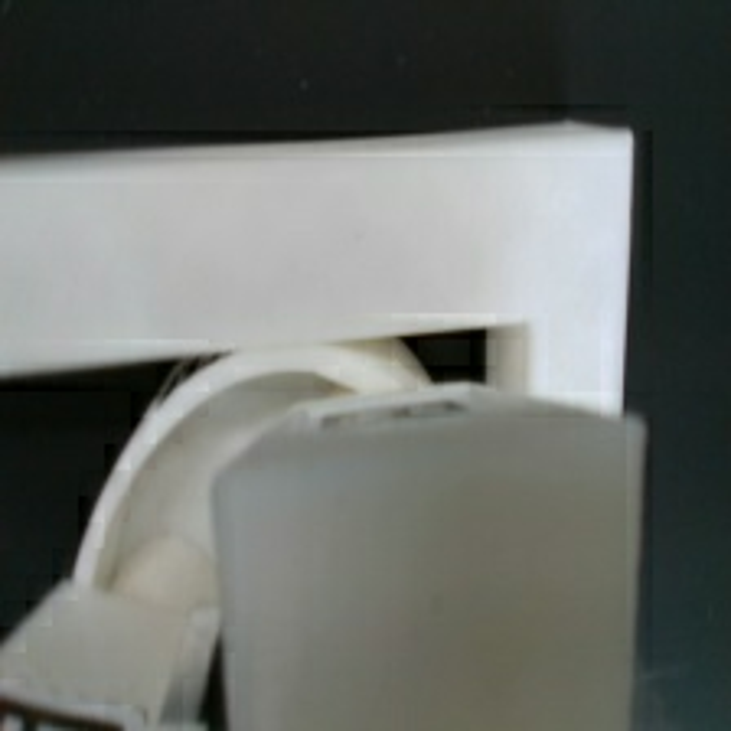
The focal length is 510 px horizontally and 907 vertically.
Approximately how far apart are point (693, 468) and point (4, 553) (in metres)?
0.187

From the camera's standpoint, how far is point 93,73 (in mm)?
118

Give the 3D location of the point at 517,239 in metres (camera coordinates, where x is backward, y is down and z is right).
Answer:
(-0.102, -0.013, 0.029)

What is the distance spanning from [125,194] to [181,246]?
0.035 feet

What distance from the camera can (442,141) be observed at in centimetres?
10.1

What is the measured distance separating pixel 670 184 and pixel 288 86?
97 mm

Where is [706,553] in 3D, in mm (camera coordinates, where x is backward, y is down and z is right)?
(-150, 32, 97)

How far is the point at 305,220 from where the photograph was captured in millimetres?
97

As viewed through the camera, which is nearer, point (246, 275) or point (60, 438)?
point (246, 275)

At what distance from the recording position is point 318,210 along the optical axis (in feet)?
0.319

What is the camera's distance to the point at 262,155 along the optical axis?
9.7 centimetres

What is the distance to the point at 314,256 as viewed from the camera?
9.8 centimetres

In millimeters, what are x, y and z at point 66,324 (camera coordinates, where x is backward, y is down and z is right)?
(-97, -4, -57)

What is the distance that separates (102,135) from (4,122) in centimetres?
2.2

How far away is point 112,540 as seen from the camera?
115 millimetres

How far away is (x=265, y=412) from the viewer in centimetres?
12.0

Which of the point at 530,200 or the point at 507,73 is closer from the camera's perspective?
the point at 530,200

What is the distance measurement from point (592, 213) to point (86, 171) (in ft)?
0.313

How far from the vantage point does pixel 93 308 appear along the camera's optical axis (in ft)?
0.317

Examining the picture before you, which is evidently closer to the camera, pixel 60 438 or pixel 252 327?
pixel 252 327
